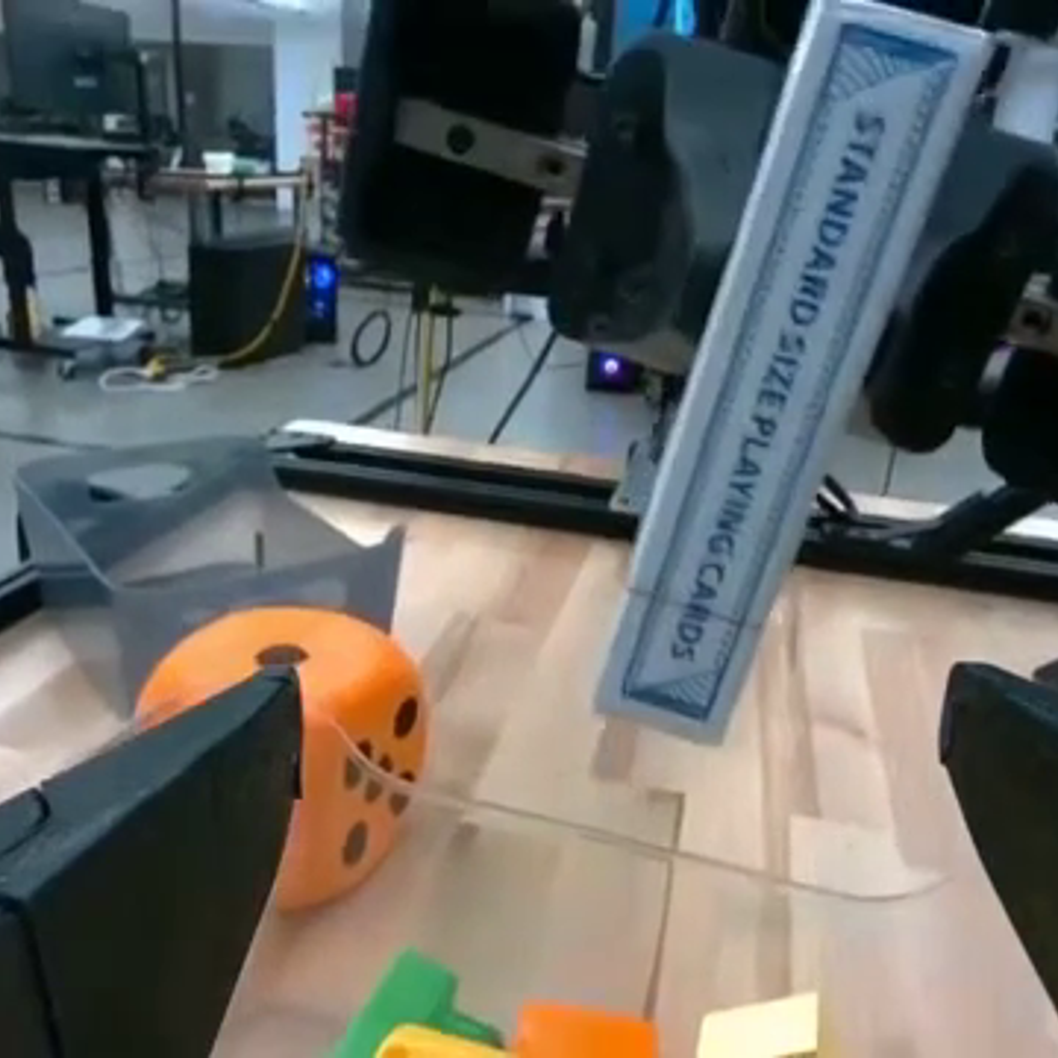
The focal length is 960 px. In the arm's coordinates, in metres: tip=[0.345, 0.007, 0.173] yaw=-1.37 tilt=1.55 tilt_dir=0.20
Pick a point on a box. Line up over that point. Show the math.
Box: at (765, 368)
Where the gripper would land: below the image
Offset right in the image ≈ 0.014 m
Offset up in the image ≈ 0.019 m
Image right, in the arm's axes = (cos(yaw), sin(yaw)) = (cos(-1.37), sin(-1.37)) = (0.199, -0.980)
Image up, in the arm's axes = (-sin(yaw), cos(yaw)) = (0.980, 0.199)
Move = offset right * image right + offset up * image up = 0.014 * (0.199, -0.980) + 0.019 * (0.980, 0.199) = (0.021, -0.010) m
Target = tip + move = (0.345, 0.007) + (0.021, -0.010) = (0.366, -0.003) m
Length of the move = sqrt(0.021^2 + (-0.010)^2) = 0.023 m
Lined up to begin with (within 0.02 m)? 0.023 >= 0.02, so no
